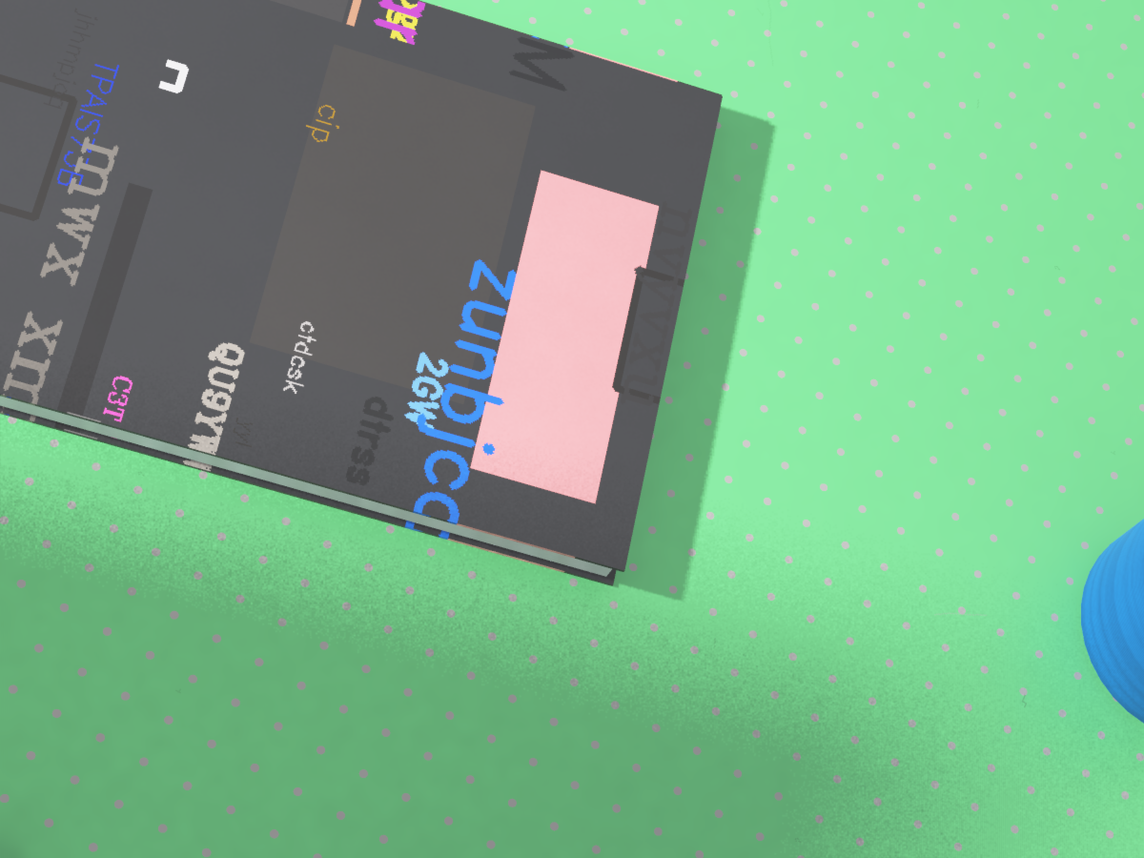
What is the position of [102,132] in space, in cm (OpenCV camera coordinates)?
(-10.7, -6.7, 58.4)

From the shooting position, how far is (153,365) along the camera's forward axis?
566mm

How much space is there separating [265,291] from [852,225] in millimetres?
152

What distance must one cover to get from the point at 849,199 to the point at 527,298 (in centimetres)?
9.5

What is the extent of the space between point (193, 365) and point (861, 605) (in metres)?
0.164

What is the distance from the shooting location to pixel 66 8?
23.38 inches

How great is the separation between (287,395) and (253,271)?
0.031 m

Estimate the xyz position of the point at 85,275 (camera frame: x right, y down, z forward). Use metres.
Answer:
(-0.108, -0.034, 0.570)

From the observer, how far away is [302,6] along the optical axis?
23.98 inches

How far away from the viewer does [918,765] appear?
0.587 meters

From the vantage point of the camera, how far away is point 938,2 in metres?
0.668

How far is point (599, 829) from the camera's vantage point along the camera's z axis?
22.18 inches

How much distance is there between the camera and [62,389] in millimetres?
559

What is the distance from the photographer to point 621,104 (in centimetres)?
62.0

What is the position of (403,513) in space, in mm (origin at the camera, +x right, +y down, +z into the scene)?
(-38, 19, 575)

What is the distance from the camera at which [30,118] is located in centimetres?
58.1

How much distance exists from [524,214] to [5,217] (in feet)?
0.392

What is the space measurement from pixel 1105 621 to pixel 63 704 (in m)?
0.239
